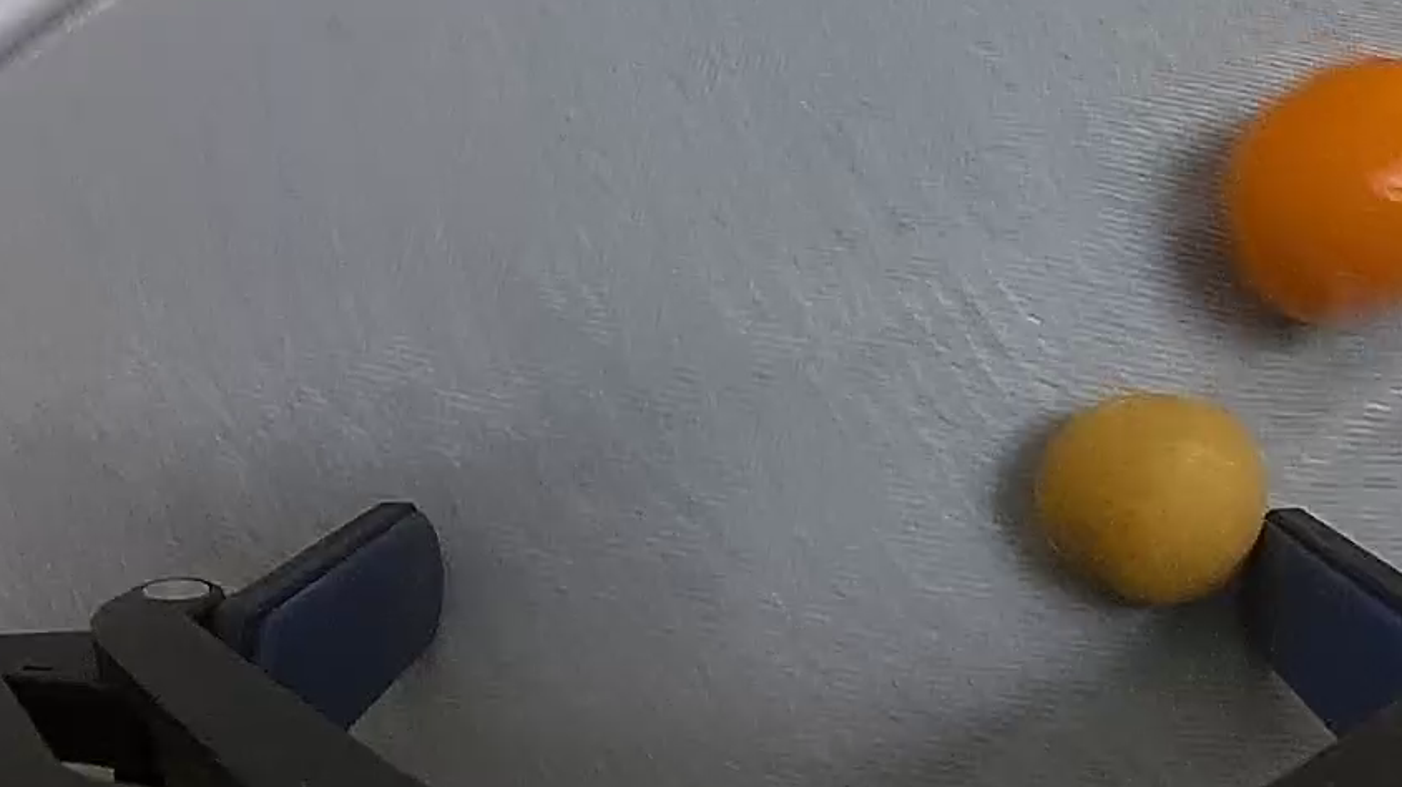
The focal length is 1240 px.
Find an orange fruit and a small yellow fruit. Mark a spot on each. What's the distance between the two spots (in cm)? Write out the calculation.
Orange fruit: pixel (1361, 206), depth ~ 14.4 cm
Small yellow fruit: pixel (1153, 497), depth ~ 13.6 cm
Offset in the image plane ~ 4.4 cm
Depth offset = 14.4 - 13.6 = 0.8 cm
Distance = sqrt(offset in the image plane**2 + depth offset**2) = sqrt(4.4**2 + 0.8**2) = 4.5 cm
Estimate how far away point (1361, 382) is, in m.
0.15
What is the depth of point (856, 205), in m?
0.17
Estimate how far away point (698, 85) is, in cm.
18.1
